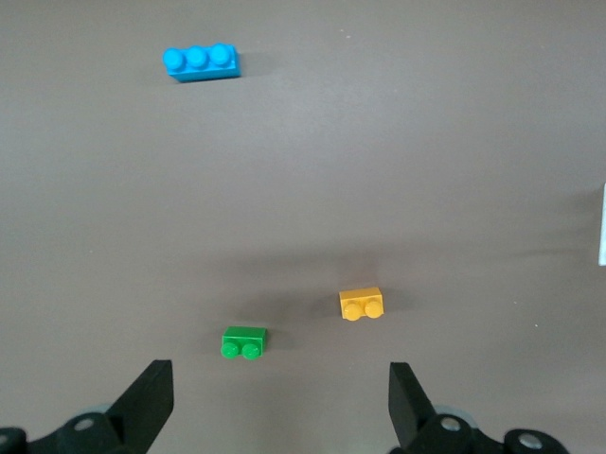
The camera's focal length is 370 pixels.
- Annotating this image, I draw a line starting at the gripper and ending at the blue brick seen at (215,61). Does it head left or right?
- Left
- From the camera's view, can you rule out the blue brick seen at (215,61) being to the left of the glossy yellow block seen at (363,302)?
- No
- Judging by the camera image, is 'the gripper is not to the right of the green two-stud brick seen at (244,340)' false or true?
- False
- Would it be wrong to deny that the glossy yellow block seen at (363,302) is to the left of the green two-stud brick seen at (244,340), from the camera's perspective?
- No
